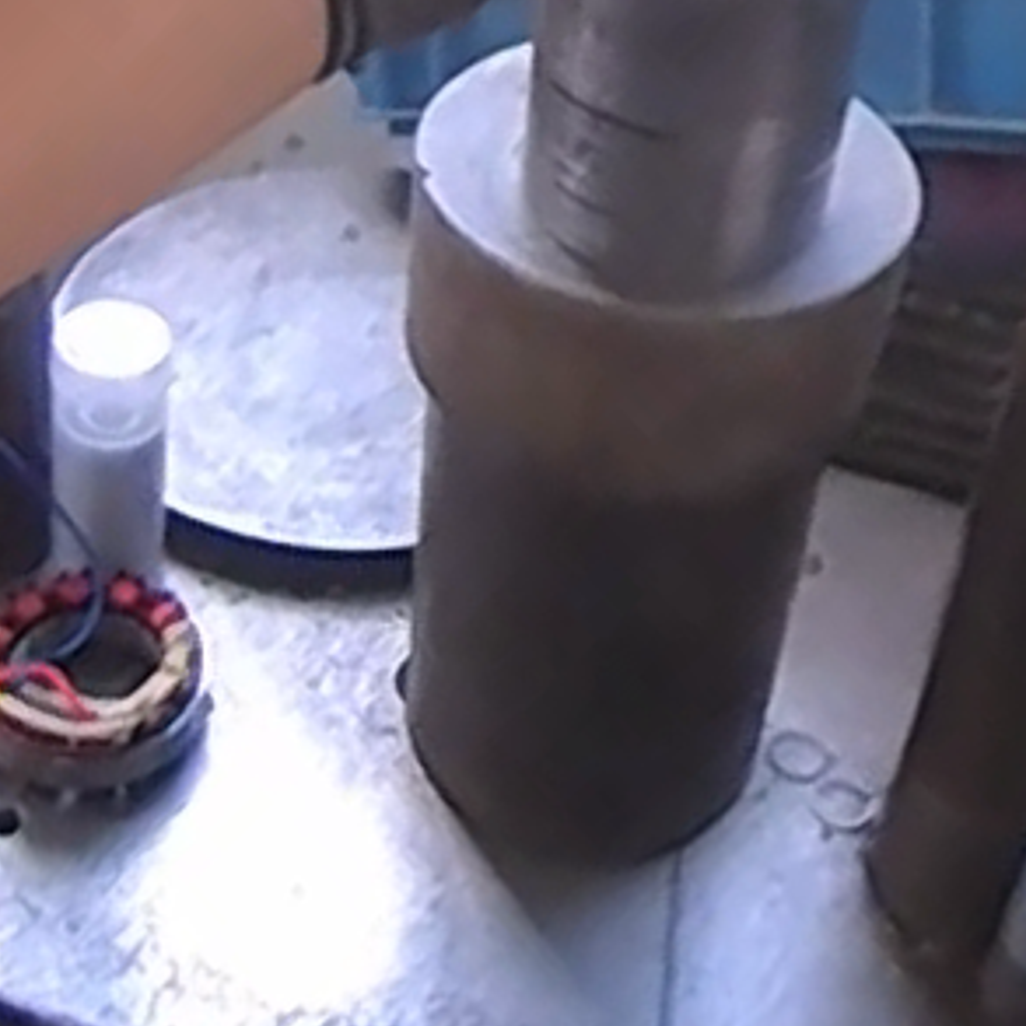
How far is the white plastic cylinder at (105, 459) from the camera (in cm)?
76.3
